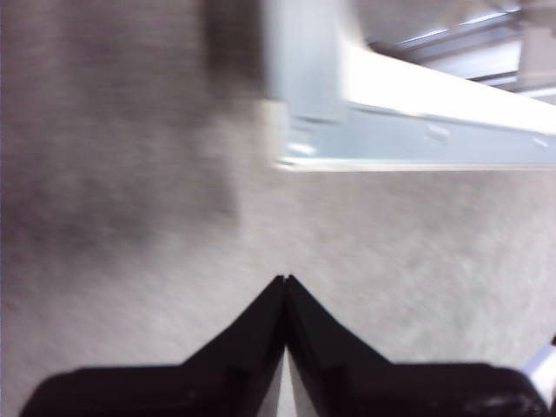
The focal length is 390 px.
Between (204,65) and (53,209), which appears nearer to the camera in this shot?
(53,209)

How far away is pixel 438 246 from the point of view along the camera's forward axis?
0.27m

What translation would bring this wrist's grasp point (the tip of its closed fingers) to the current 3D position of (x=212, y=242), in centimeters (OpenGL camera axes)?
(-3.0, 1.6, -3.3)

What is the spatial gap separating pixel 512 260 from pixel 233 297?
304mm

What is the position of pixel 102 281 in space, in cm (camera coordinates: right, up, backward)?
(-6.0, -2.4, -13.1)

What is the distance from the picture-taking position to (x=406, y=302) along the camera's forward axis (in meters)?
0.25

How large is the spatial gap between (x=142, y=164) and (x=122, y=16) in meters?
0.05

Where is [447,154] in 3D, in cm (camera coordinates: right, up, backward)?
(7.0, 2.4, -17.0)

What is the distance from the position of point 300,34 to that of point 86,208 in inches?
3.32

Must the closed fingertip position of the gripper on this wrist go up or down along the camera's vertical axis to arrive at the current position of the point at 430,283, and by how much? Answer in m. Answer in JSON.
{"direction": "down", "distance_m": 0.021}

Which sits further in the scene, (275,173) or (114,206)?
(275,173)

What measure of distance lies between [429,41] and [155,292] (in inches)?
8.25

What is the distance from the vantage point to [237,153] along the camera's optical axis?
160 millimetres

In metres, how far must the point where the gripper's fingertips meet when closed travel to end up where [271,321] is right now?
0.03

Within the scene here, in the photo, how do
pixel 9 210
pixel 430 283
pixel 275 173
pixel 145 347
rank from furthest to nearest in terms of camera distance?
pixel 430 283 > pixel 275 173 > pixel 145 347 > pixel 9 210

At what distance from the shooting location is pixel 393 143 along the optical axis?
145 millimetres

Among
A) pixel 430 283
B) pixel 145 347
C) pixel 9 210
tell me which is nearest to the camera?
pixel 9 210

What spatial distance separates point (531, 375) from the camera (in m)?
0.45

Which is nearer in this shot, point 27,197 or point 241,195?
point 27,197

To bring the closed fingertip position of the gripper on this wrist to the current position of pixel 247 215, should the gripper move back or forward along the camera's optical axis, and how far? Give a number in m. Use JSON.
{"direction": "forward", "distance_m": 0.043}

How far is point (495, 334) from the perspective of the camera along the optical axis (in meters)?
0.36

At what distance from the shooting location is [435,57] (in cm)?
24.4

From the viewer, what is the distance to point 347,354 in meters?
0.08

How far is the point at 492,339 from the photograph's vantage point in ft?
1.17

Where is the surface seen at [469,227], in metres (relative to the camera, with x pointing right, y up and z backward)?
(0.140, -0.014, -0.299)

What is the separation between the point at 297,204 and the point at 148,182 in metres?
0.07

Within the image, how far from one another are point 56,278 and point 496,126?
20.7cm
